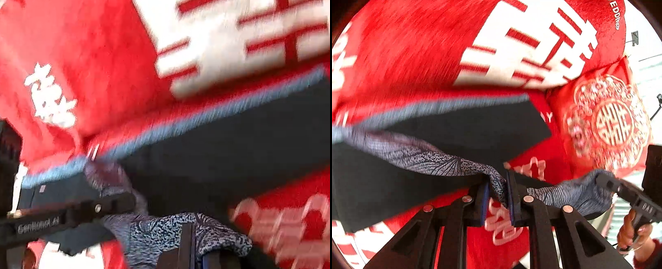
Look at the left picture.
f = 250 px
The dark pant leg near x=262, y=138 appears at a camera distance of 30.0 centimetres.
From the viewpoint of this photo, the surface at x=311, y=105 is 27.7 centimetres away.
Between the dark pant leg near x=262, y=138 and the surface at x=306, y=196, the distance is 9.3 centimetres.
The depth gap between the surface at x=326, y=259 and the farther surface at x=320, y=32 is 6.3 centimetres.
